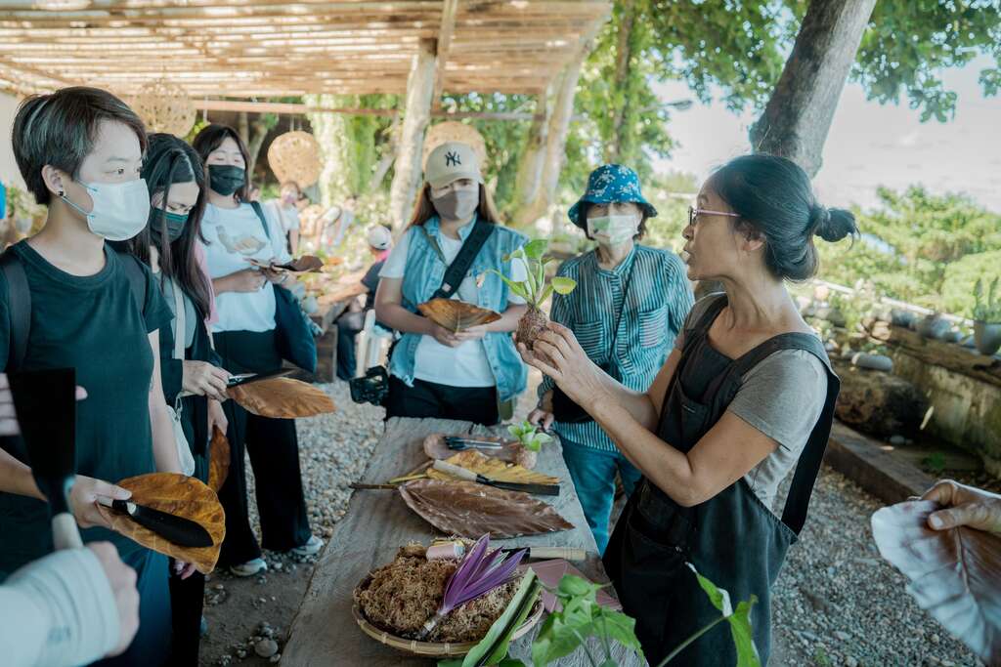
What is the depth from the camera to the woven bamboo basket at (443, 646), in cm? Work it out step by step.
Edge pixels: (356, 624), (543, 614)
Physical span parallel to the image plane: about 32.5 cm
Span in the image = sqrt((543 - 356)^2 + (624 - 614)^2) = 187 px
Focal length: about 690 px
Depth = focal length * physical span / span in the image = 690 * 32.5 / 187 = 119.9 cm
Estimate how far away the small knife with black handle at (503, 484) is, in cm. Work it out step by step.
Edge pixels: (431, 467), (559, 491)
Physical span parallel to the image plane: about 37.9 cm
Span in the image = sqrt((559 - 431)^2 + (491 - 467)^2) = 130 px
Depth = focal length * physical span / span in the image = 690 * 37.9 / 130 = 201.2 cm
